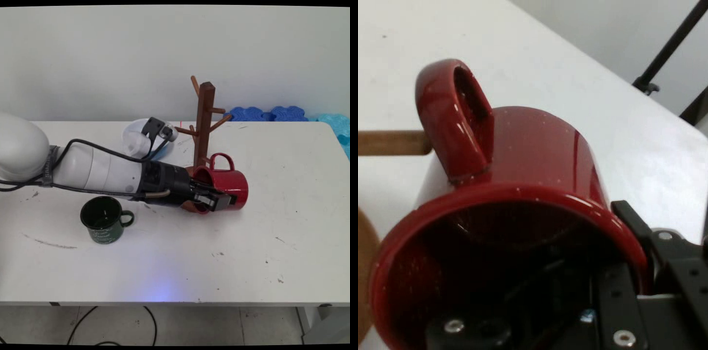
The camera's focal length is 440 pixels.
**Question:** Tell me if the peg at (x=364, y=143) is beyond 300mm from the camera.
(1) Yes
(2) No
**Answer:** 2

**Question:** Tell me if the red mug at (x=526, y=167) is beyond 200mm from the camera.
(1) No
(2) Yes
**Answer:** 1

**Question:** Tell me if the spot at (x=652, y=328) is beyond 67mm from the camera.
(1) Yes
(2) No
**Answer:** 1

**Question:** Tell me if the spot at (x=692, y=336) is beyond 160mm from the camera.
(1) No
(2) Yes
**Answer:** 1

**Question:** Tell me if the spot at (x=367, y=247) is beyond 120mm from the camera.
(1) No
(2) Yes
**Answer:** 2

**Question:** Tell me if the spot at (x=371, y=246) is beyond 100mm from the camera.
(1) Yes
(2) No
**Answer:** 1

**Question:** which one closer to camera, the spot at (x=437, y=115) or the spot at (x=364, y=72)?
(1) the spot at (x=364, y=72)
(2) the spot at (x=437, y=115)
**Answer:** 2

